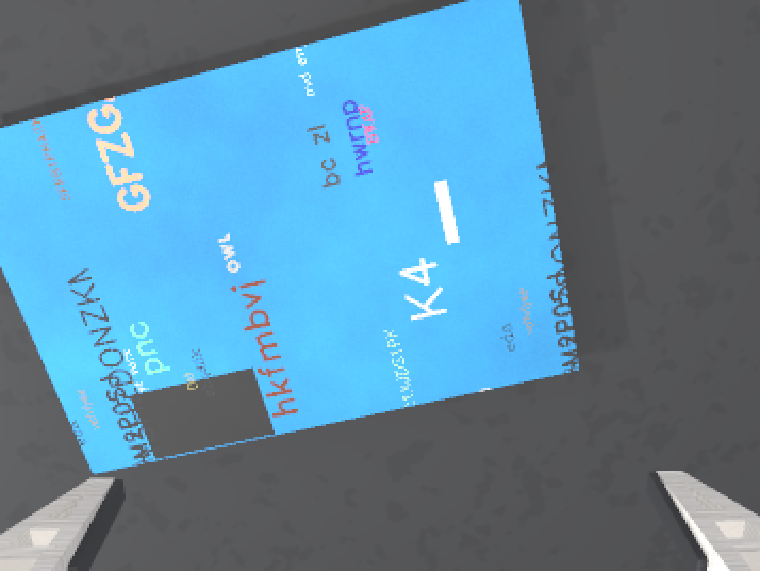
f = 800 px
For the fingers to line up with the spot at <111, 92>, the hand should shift 81mm left.
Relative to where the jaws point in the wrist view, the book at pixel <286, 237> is 19mm up.
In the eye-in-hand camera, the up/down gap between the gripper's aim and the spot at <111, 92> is 60mm up.
